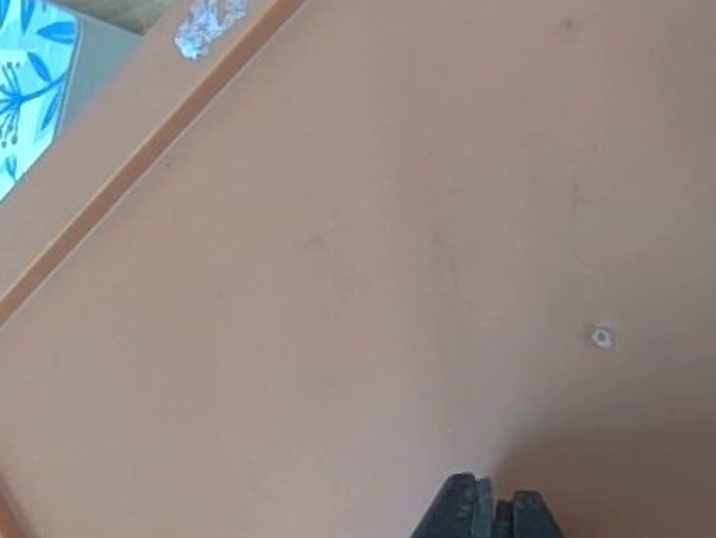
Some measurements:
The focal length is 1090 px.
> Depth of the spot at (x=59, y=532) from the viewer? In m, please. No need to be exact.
0.19 meters
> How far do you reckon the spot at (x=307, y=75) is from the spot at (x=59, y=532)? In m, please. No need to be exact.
0.09 meters
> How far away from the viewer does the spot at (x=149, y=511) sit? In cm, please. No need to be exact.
18 centimeters
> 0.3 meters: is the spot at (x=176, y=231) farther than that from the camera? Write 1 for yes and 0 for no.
0
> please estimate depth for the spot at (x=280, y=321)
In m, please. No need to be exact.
0.17 meters
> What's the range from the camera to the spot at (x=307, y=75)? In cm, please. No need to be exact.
17 centimeters
